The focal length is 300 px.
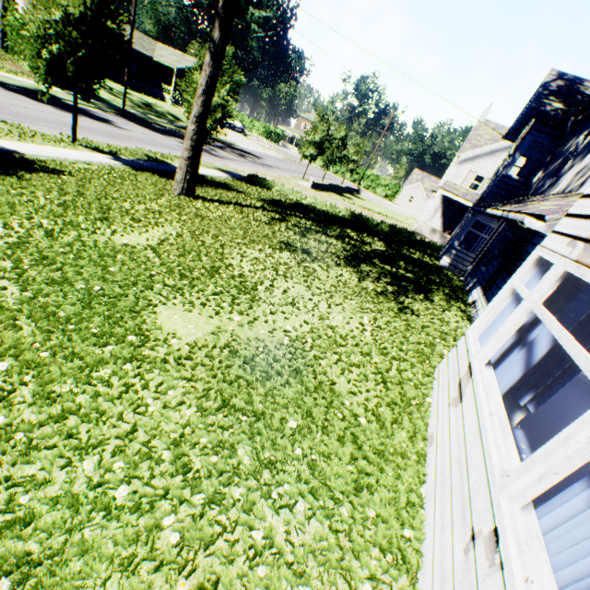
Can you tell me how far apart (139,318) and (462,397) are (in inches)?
170

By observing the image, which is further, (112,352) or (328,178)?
(328,178)

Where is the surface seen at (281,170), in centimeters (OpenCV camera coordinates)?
(-155, -1445, 3412)

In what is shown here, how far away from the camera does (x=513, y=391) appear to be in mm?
4477

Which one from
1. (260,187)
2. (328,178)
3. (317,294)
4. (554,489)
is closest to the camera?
(554,489)

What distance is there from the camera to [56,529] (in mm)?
2004

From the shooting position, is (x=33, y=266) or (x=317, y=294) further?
(x=317, y=294)

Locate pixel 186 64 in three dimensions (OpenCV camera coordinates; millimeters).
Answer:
(-14883, -31728, 40531)

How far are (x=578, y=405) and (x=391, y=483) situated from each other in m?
6.50

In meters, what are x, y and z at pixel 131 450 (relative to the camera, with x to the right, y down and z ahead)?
(-1.46, 1.39, 2.63)

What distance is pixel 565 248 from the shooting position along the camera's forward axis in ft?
11.0

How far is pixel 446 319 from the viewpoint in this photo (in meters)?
7.80

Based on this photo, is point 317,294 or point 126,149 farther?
point 126,149

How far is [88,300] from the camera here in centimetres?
411

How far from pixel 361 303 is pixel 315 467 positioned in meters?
4.74

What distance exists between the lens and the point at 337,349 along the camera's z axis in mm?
4773

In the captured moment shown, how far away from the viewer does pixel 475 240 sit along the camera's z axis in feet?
45.8

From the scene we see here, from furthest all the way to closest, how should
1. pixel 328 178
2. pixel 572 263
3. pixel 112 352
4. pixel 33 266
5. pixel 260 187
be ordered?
1. pixel 328 178
2. pixel 260 187
3. pixel 33 266
4. pixel 112 352
5. pixel 572 263

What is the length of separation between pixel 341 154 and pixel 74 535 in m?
40.0

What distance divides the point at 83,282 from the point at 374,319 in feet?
17.8

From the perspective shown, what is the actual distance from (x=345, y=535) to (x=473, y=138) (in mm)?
36973

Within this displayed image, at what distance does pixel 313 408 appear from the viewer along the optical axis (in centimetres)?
364

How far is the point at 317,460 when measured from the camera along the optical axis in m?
3.00
